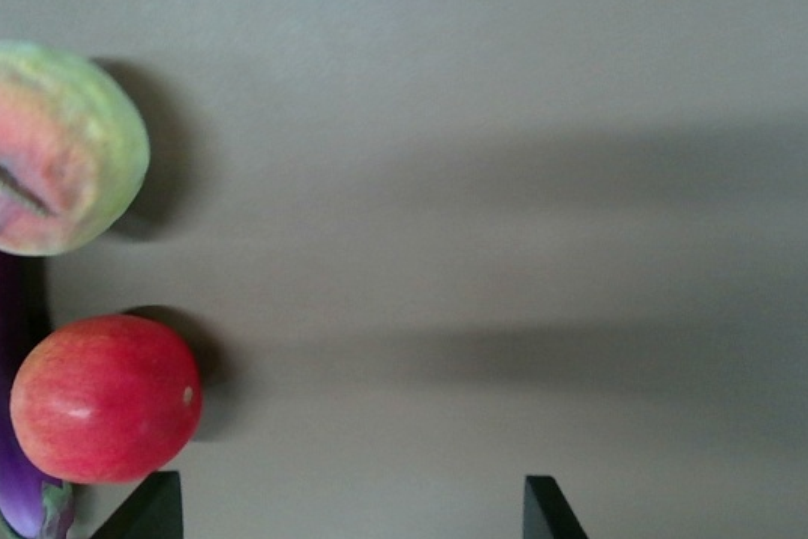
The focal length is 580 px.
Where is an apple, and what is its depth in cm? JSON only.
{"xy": [109, 398], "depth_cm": 24.0}
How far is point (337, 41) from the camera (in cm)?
23.8
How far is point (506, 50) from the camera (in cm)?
22.9
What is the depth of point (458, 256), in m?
0.260
